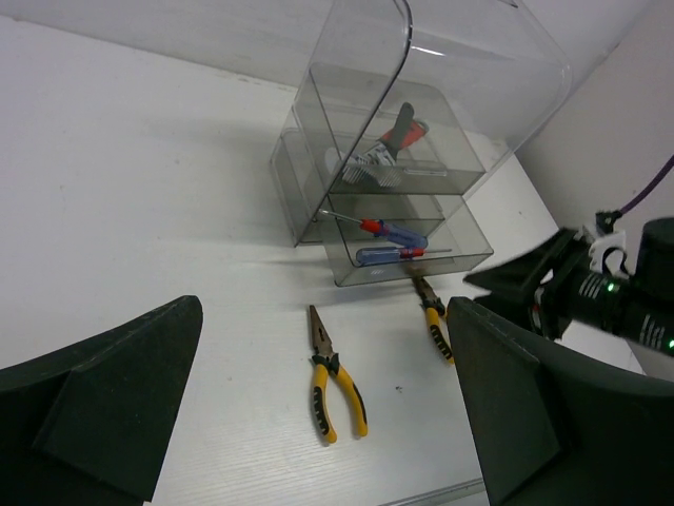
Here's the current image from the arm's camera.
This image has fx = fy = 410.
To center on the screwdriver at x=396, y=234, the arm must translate right.
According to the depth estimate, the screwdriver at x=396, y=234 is 56.4 cm from the camera.
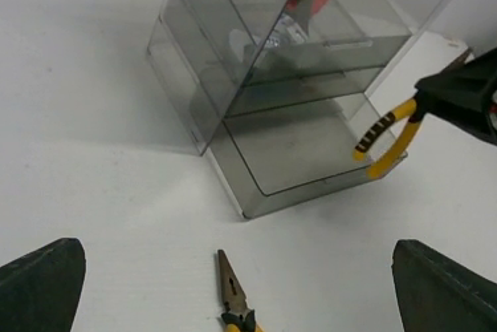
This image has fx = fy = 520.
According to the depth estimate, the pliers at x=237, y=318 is 46.7 cm from the camera.
